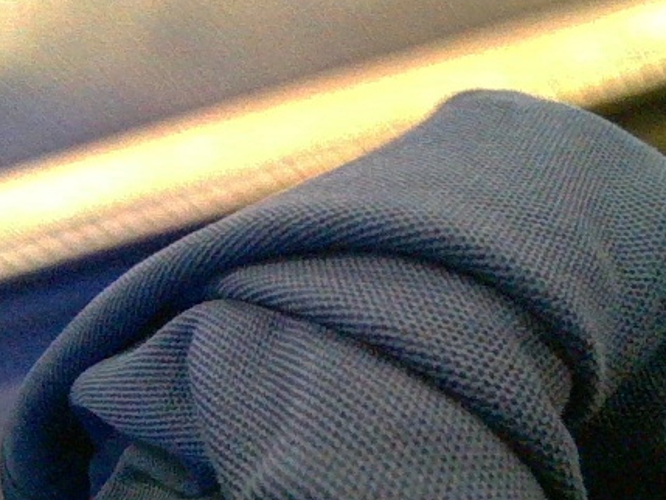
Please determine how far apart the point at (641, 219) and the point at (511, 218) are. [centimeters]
~2.4 centimeters.

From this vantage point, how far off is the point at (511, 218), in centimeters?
~6.9 centimeters.

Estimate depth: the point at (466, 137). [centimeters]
~8.7 centimeters.

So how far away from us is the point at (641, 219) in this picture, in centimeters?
~8.2 centimeters.

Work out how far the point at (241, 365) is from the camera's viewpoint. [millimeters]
~67 millimeters.

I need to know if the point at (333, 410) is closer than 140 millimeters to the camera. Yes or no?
Yes.

